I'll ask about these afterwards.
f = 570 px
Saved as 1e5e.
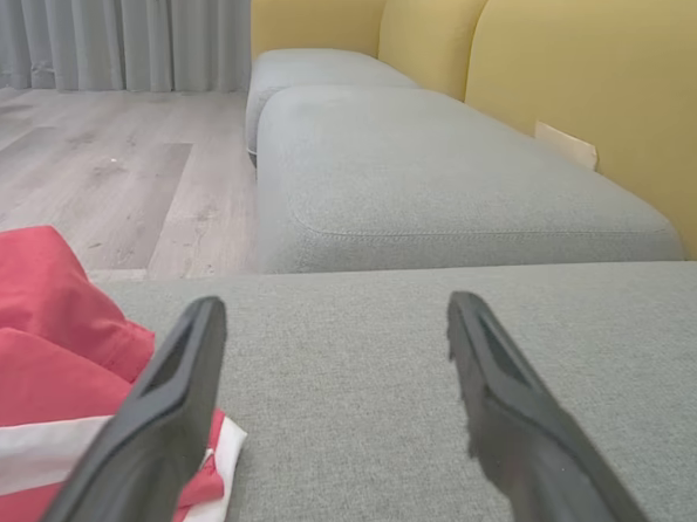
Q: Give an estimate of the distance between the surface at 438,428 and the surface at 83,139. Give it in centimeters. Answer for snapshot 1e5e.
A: 248
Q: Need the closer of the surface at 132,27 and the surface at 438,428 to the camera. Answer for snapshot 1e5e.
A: surface at 438,428
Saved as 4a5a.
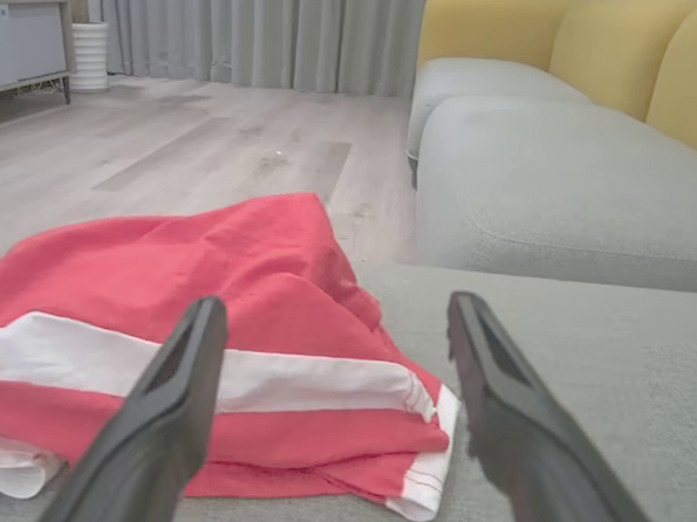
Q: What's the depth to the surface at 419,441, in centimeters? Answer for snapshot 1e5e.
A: 30
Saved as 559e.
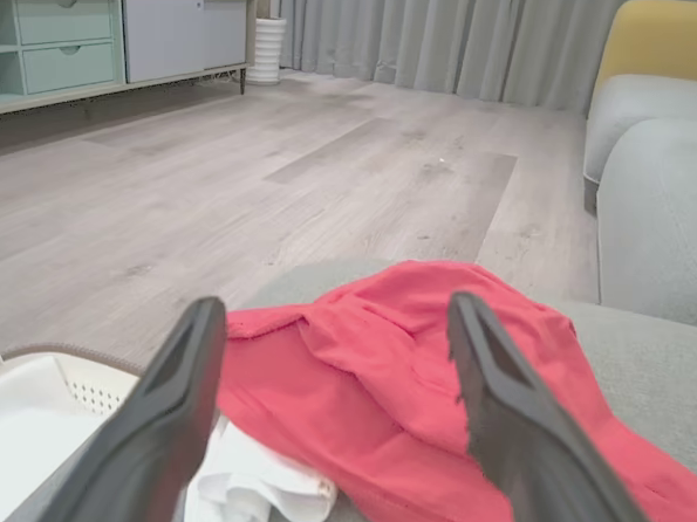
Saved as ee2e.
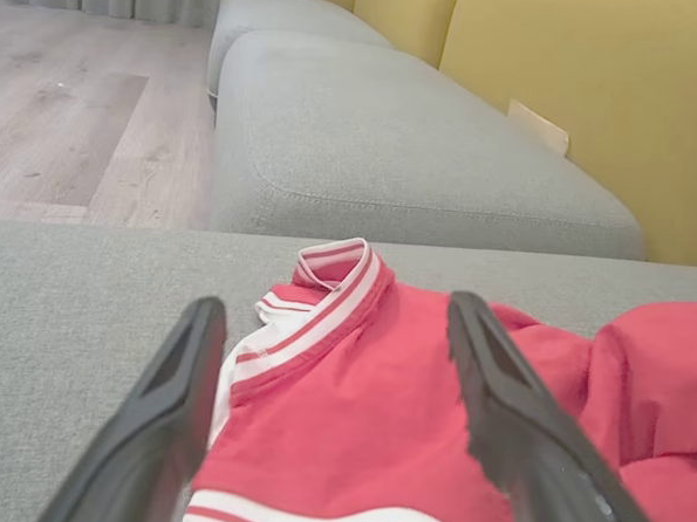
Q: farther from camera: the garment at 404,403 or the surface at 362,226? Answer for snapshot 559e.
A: surface at 362,226
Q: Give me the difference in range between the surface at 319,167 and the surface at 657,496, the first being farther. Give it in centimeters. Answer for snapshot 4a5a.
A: 186
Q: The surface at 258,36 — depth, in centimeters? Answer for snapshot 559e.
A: 321
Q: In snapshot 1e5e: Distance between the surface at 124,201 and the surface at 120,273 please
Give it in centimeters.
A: 51
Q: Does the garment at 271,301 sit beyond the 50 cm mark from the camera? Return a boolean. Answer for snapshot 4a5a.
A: false
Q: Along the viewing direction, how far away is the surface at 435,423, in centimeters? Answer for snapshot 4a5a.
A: 29
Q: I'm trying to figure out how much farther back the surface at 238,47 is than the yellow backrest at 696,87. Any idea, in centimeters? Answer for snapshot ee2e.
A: 64
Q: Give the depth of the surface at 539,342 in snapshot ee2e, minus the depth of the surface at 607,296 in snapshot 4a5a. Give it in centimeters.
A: -18
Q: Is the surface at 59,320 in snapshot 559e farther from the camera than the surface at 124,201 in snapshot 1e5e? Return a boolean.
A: false
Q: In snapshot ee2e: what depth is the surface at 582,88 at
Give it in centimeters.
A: 101
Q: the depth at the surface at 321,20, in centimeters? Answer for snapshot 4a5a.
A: 366
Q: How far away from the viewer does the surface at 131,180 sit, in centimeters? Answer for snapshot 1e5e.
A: 192
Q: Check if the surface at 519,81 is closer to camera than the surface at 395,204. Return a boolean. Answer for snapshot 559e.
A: false
